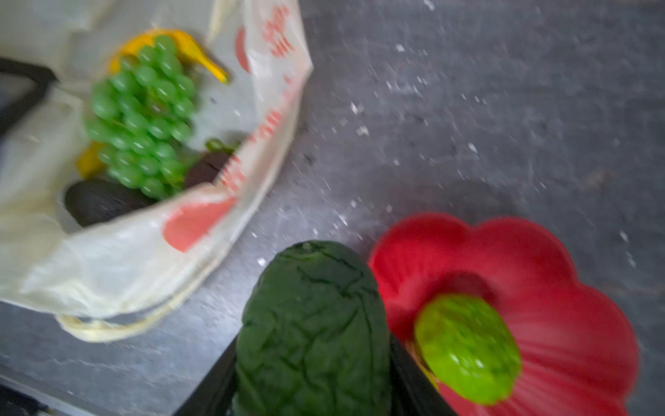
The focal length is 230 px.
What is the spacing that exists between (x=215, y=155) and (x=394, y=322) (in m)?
0.231

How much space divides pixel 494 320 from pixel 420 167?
0.455ft

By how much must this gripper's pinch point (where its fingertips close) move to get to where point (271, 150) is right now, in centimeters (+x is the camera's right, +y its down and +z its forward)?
(-3.4, -9.1, 8.1)

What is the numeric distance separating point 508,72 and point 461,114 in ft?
0.204

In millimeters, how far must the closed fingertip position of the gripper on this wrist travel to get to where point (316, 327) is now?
31

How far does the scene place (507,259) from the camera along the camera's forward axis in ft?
0.672

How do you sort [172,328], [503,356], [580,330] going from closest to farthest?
[503,356] → [580,330] → [172,328]

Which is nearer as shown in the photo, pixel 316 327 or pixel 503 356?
pixel 316 327

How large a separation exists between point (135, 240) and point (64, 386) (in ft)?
0.823

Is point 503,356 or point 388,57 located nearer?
point 503,356

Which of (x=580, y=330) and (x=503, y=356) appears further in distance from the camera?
(x=580, y=330)

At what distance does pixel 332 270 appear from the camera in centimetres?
7.8

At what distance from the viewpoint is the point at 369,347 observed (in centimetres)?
7.1

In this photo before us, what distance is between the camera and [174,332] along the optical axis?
0.829 ft

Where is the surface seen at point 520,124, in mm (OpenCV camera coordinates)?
(204, -79, 234)

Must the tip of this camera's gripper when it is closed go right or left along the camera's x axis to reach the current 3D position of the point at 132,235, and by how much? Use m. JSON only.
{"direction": "left", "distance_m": 0.125}

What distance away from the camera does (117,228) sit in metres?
0.157

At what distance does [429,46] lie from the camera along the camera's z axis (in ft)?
0.799

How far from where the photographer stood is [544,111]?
233mm

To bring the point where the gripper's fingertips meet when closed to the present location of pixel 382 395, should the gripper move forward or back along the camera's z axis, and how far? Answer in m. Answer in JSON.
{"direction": "back", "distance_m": 0.025}

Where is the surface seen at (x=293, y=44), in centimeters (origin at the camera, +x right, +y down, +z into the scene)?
(-1.7, -10.4, 15.8)

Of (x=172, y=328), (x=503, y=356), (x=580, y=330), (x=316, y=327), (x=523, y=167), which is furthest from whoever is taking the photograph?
(x=172, y=328)

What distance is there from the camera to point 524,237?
18.8 cm

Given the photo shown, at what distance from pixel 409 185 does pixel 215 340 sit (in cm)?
25.6

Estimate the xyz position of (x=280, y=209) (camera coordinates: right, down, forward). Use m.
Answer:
(-0.041, 0.001, 0.249)

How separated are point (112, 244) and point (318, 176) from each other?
0.574 ft

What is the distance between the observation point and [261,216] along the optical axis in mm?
250
